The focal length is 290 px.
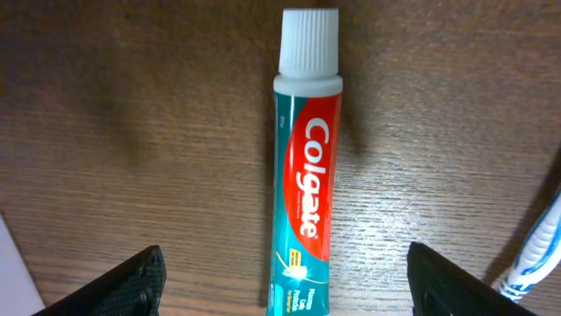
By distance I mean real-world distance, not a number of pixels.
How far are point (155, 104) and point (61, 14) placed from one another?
0.136 feet

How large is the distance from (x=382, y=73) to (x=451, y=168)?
50 mm

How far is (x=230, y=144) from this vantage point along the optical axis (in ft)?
0.374

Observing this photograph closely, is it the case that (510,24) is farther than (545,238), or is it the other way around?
(545,238)

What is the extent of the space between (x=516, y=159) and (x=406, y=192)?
0.145 feet

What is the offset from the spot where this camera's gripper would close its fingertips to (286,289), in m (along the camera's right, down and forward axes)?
(0.004, 0.023, 0.029)

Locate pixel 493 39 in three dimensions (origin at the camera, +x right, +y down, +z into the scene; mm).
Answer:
(73, -40, 96)

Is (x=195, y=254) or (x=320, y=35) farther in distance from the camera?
(x=195, y=254)

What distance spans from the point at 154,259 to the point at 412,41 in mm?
112

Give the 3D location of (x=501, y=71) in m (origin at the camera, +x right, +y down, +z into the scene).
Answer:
(0.079, -0.030, 0.100)

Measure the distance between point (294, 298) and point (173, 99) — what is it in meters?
0.099

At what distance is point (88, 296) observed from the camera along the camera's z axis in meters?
0.062

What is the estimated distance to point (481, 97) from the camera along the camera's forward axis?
0.340 feet

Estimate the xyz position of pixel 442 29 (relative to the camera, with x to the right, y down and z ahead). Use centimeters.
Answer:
(5.5, -4.3, 9.5)

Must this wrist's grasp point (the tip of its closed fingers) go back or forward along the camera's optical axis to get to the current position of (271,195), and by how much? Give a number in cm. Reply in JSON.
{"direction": "forward", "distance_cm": 2.8}

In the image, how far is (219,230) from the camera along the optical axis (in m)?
0.131

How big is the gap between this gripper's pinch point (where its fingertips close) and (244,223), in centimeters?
3.8

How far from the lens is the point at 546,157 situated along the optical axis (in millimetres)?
112

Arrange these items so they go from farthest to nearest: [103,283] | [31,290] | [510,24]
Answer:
[31,290] > [510,24] > [103,283]

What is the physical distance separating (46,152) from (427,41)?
154mm

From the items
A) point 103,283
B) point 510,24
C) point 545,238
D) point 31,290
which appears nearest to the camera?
point 103,283

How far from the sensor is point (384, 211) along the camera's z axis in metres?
0.124

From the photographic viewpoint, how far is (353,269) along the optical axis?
13.9 centimetres

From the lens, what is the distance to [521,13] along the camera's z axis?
92mm

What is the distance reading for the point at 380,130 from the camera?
0.110 m

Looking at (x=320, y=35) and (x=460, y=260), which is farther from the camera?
(x=460, y=260)

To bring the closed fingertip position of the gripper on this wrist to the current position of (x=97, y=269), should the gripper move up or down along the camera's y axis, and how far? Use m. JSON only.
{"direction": "down", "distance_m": 0.023}
